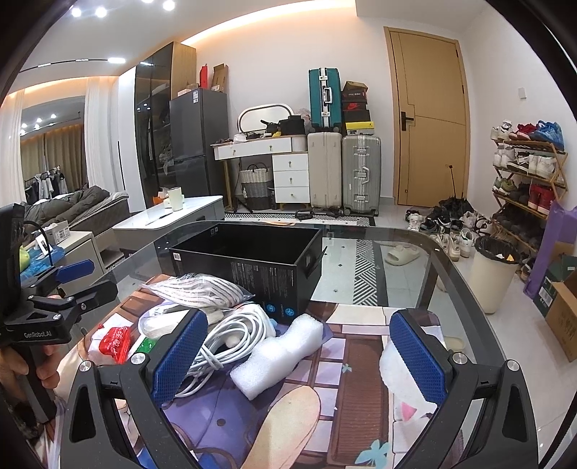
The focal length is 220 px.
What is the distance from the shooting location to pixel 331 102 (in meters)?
1.61

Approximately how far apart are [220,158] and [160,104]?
4.231 ft

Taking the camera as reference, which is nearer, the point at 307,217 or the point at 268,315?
the point at 268,315

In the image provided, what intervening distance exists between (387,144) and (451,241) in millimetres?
1370

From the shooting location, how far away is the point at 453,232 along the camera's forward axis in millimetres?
1412

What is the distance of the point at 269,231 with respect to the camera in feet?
1.07

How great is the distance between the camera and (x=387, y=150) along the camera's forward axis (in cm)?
205.0

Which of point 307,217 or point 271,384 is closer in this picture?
point 271,384

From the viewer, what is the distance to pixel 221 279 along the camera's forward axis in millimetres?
205

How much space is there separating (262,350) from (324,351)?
0.227 ft

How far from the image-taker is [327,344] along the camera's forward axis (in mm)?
207

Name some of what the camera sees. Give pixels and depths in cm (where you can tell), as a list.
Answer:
- white cable coil (230,338)
- bin (494,274)
- printed mat (361,397): 14.9 cm

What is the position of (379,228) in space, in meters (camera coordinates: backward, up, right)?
(-0.506, 0.050, 0.193)

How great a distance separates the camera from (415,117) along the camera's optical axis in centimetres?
178.7

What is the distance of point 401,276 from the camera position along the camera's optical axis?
3.332ft

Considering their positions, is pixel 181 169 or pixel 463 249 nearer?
pixel 463 249

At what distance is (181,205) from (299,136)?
124.0cm

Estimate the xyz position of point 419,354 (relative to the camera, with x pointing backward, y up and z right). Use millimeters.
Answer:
(-71, -41, 47)
